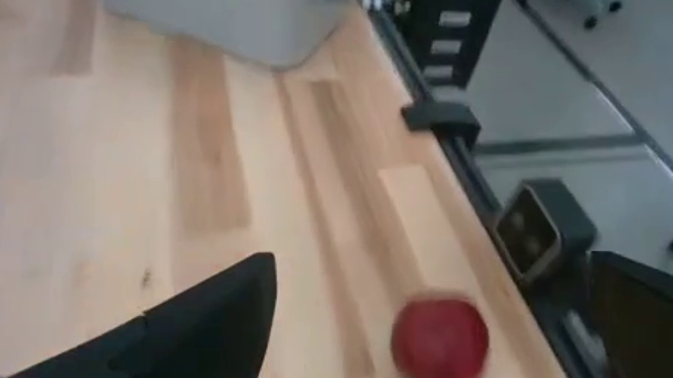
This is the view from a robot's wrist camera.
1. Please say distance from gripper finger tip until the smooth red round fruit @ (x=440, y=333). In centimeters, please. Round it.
12 cm
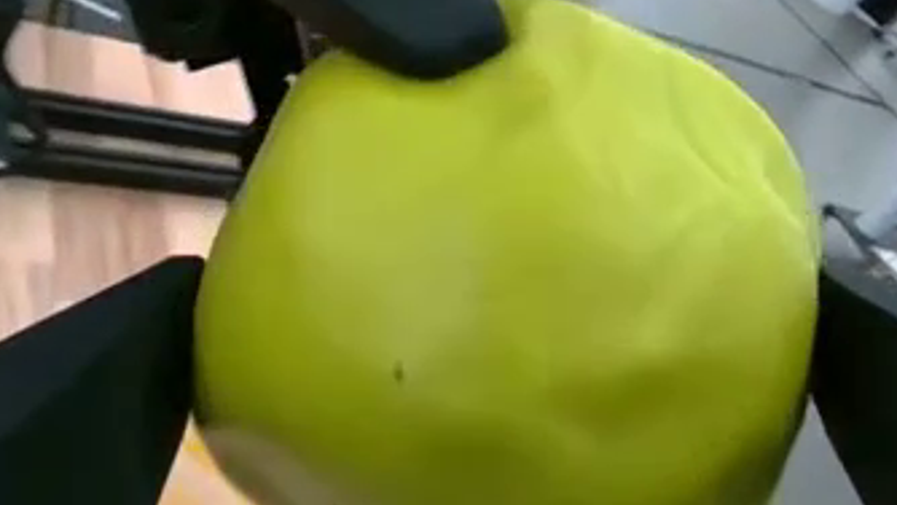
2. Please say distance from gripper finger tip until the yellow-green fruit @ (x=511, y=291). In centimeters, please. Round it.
3 cm
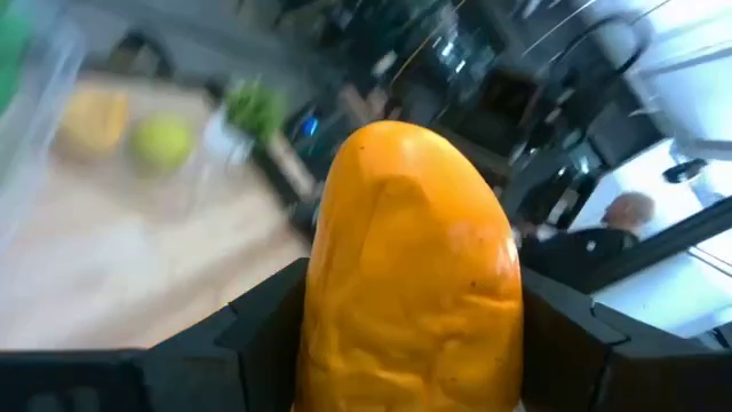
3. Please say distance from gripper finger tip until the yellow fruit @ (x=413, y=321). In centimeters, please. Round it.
4 cm
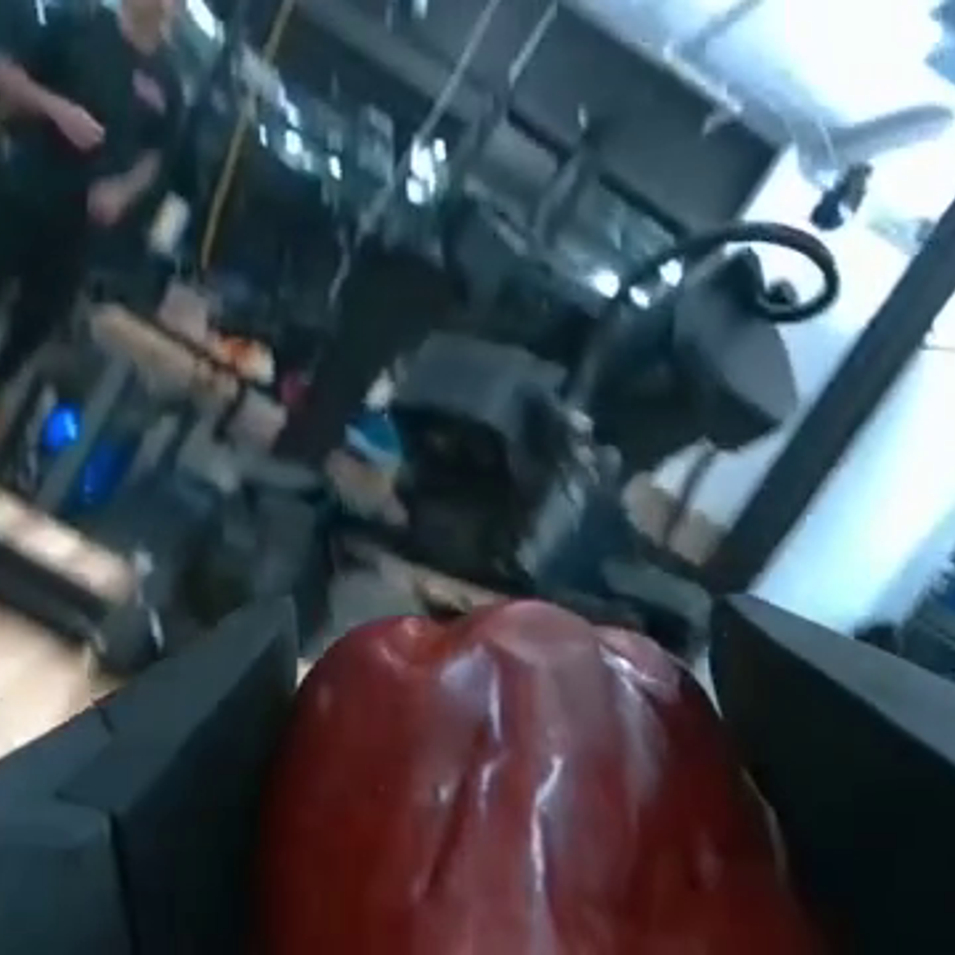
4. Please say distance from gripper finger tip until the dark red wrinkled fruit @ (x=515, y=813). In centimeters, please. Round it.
4 cm
